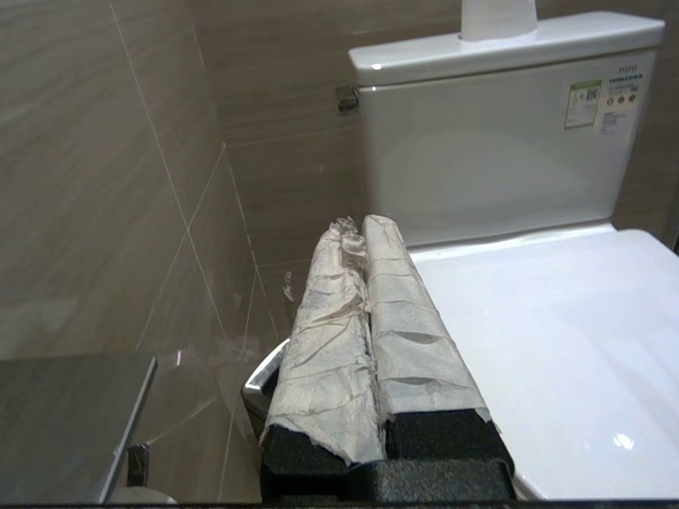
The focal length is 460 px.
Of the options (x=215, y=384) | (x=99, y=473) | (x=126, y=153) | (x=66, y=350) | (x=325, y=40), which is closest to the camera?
(x=99, y=473)

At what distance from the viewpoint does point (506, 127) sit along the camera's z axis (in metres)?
0.685

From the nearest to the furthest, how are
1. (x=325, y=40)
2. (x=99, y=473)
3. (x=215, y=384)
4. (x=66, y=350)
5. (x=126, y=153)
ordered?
1. (x=99, y=473)
2. (x=66, y=350)
3. (x=126, y=153)
4. (x=215, y=384)
5. (x=325, y=40)

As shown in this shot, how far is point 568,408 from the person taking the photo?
19.21 inches

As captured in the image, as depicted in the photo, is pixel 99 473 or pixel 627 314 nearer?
pixel 99 473

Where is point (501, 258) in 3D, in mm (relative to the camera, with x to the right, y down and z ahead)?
(253, 6, 732)

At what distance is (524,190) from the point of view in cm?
73.8

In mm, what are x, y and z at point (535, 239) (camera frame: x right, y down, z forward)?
(325, -26, 783)

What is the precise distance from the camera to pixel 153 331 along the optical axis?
498mm

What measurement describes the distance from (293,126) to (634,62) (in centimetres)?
58.2

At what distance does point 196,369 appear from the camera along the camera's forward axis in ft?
2.031

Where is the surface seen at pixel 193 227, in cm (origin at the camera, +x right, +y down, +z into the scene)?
(-22.2, -4.1, 68.9)

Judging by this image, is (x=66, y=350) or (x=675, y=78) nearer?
(x=66, y=350)

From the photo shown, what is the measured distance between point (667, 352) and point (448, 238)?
35.1 centimetres

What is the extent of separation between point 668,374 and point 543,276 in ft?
0.681

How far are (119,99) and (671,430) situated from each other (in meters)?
0.659

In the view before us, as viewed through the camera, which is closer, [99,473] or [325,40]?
[99,473]

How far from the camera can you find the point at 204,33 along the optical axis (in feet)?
2.767

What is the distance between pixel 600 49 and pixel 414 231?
360 millimetres

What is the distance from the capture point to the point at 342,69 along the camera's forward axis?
0.896 metres

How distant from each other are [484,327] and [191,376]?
0.387 m

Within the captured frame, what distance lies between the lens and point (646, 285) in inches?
25.09

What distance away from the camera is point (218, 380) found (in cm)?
70.4
